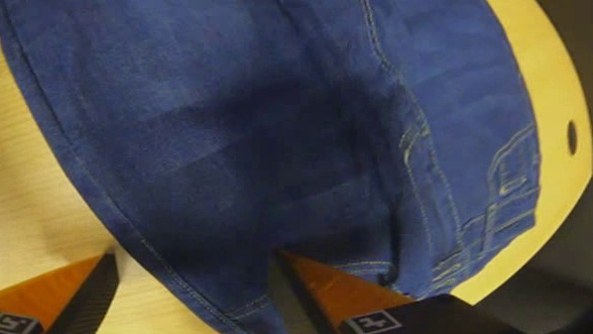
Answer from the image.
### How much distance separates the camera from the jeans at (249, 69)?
145 millimeters

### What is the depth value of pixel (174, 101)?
133 millimeters

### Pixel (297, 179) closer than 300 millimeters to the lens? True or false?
True

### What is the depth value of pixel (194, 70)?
134 millimeters

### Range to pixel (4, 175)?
106 millimeters

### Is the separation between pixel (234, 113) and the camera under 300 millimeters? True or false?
True

